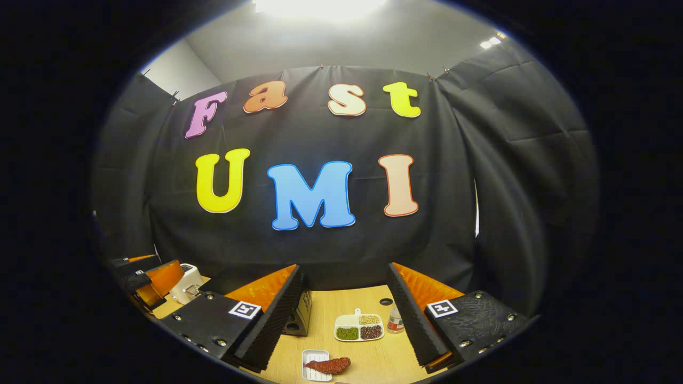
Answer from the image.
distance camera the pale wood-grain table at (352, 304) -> about 54.4 cm
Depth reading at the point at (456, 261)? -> about 67.5 cm
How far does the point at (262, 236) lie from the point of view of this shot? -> about 64.6 cm
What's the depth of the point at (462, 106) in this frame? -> about 68.5 cm
